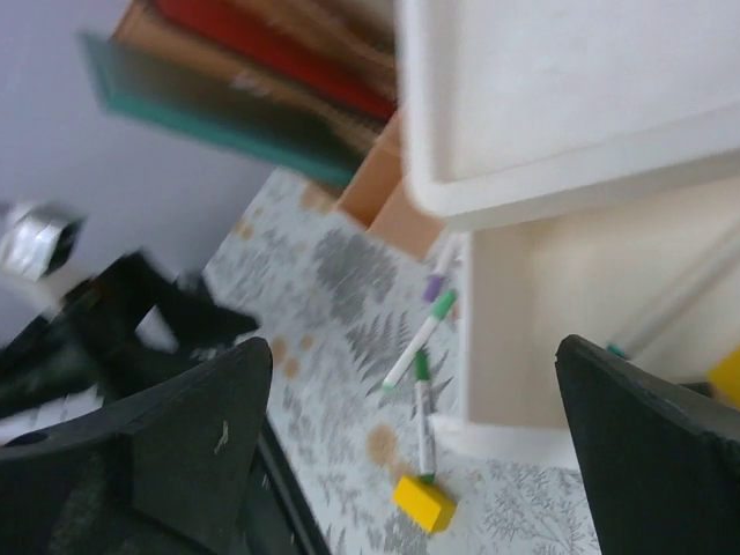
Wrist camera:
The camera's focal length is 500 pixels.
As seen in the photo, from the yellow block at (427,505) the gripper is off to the left.
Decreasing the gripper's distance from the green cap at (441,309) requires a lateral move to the right.
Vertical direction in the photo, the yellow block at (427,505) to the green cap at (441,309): up.
